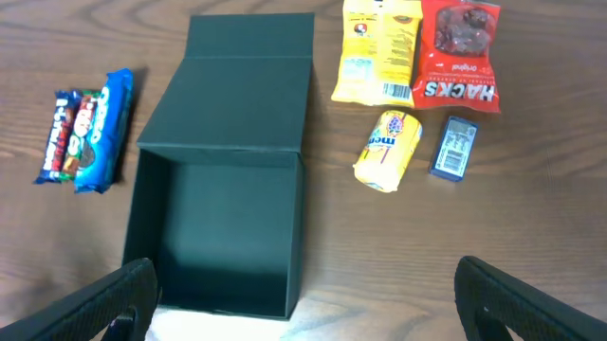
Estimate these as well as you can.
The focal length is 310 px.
If a divider were set up midway between the yellow packet located at <380, 22> and the blue Oreo pack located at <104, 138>, which compartment would the blue Oreo pack end up in, from the camera's view: right or left?
Left
With y measured upward from the image's bottom edge, which of the yellow packet located at <380, 22> or the blue Oreo pack comes first when sorting by y ascending?
The blue Oreo pack
Poking the blue Oreo pack so it drifts away from the yellow packet located at <380, 22>: right or left side, as the camera sees it?
Right
